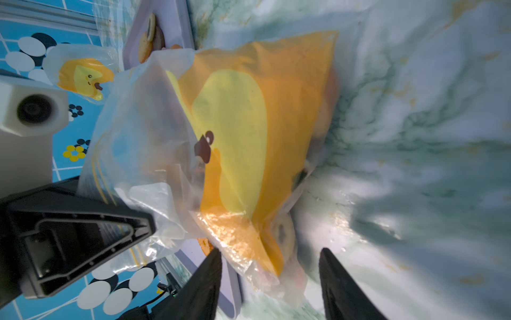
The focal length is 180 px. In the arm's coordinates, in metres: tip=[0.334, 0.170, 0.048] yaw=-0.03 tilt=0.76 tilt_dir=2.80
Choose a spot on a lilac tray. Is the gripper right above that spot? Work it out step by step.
Lilac tray: at (167, 11)
Going straight down, the gripper lands at: (266, 258)
Error right in the picture ≈ -0.180 m
Error up in the picture ≈ 0.167 m
Picture right, in the arm's axes = (cos(yaw), sin(yaw)) = (cos(-0.03), sin(-0.03)) = (1.000, -0.030)
Picture up, in the arm's axes = (-sin(yaw), cos(yaw)) = (0.030, 1.000)
Move = error right × picture right + error up × picture up = -0.180 × (1.000, -0.030) + 0.167 × (0.030, 1.000) = (-0.175, 0.172) m
Goal = tip + move = (0.334, 0.170) + (-0.175, 0.172) = (0.159, 0.342) m
Length of the move = √((-0.175)² + 0.172²) = 0.245 m
Lined up (within 0.02 m)? 0.245 ≥ 0.02, so no
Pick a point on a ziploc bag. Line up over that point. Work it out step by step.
Ziploc bag: at (233, 111)
Going straight down, the gripper lands at: (266, 258)
Error right in the picture ≈ -0.019 m
Error up in the picture ≈ 0.070 m
Picture right, in the arm's axes = (cos(yaw), sin(yaw)) = (cos(-0.03), sin(-0.03)) = (1.000, -0.030)
Picture up, in the arm's axes = (-sin(yaw), cos(yaw)) = (0.030, 1.000)
Move = error right × picture right + error up × picture up = -0.019 × (1.000, -0.030) + 0.070 × (0.030, 1.000) = (-0.017, 0.071) m
Goal = tip + move = (0.334, 0.170) + (-0.017, 0.071) = (0.317, 0.241) m
Length of the move = √((-0.017)² + 0.071²) = 0.073 m
Already lined up (within 0.02 m)? 0.073 ≥ 0.02, so no
